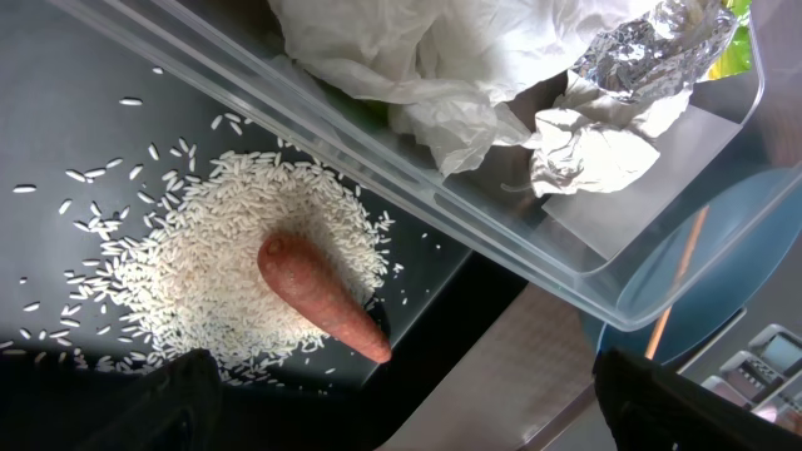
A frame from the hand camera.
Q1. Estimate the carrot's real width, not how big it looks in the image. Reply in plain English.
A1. About 2.3 cm, judging by the image.

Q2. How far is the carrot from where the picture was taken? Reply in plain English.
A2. The depth is 18.1 cm.

